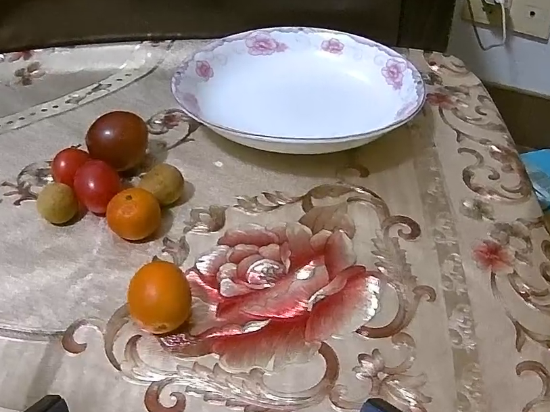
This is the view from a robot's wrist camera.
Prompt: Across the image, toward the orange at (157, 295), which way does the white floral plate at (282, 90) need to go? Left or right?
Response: Left.

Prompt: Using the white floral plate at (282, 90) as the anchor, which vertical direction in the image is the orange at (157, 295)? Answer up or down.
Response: Down.

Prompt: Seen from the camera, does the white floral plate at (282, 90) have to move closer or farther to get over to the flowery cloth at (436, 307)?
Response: Closer.

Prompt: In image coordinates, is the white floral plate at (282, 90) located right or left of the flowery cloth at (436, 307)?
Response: Left.

